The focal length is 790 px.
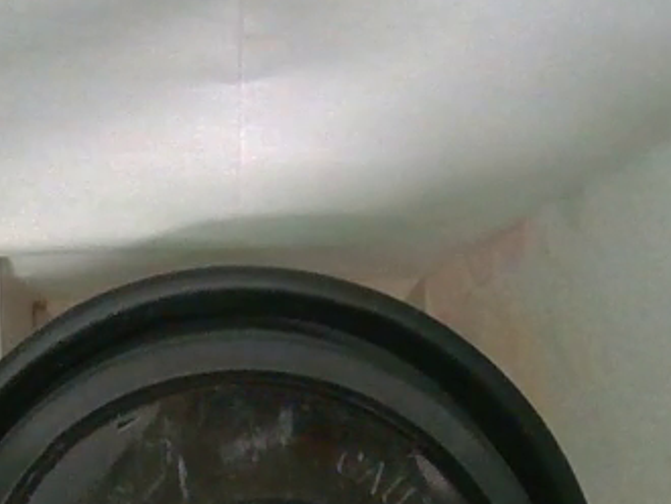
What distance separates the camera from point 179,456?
3.09 inches

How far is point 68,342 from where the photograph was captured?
3.35 inches

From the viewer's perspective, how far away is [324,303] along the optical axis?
0.088 metres

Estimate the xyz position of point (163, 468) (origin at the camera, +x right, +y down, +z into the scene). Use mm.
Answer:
(-18, 22, 78)

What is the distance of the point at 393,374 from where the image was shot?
8.3cm

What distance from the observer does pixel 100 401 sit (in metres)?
0.077

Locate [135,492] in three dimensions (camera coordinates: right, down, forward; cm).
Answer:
(-2.0, 2.4, 7.7)

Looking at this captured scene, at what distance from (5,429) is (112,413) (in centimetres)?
1.6

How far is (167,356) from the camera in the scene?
80 mm

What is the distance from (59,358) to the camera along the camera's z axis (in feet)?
0.279

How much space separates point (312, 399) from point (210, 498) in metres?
0.015

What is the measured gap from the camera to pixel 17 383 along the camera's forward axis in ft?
0.277

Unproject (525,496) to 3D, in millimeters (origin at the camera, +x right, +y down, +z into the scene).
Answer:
(20, 26, 83)

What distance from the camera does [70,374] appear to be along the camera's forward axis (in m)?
0.085
